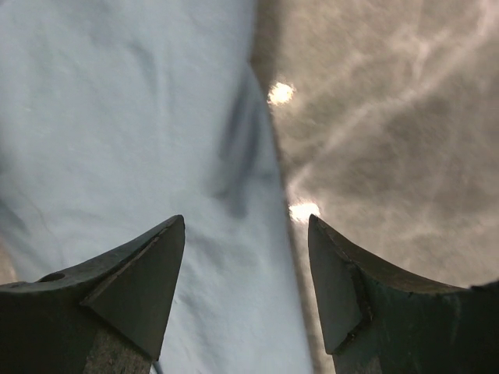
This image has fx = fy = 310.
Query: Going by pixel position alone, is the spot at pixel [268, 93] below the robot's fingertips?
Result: No.
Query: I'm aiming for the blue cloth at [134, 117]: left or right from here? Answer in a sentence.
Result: Horizontally, the blue cloth is offset from the gripper to the left.
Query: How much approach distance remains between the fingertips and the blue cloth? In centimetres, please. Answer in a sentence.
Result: Along the tool axis, the blue cloth sits beyond the tool tip by 7.2 cm.
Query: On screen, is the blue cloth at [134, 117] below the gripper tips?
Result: No.
